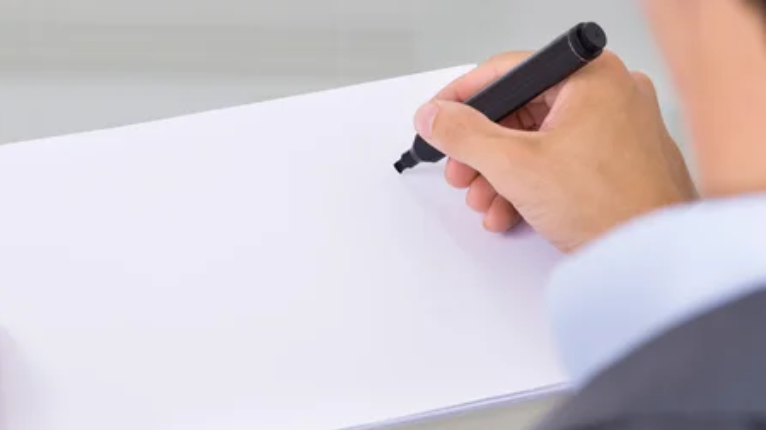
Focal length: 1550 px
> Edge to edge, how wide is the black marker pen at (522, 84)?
About 16 millimetres
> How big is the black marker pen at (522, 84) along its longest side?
About 114 millimetres
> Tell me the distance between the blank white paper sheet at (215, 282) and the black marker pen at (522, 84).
About 167 millimetres
